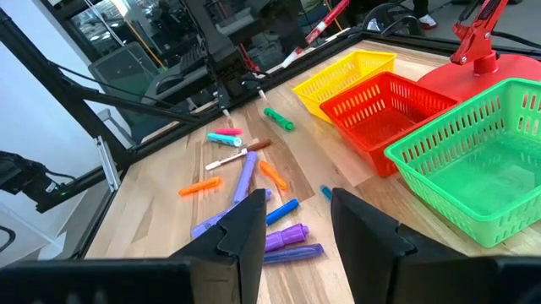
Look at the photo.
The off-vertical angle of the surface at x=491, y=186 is 89°.
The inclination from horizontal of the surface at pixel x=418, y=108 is 82°.
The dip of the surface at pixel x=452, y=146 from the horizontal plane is 80°.
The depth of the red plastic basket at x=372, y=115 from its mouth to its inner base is 5.4 cm.
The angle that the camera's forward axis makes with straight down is 60°.
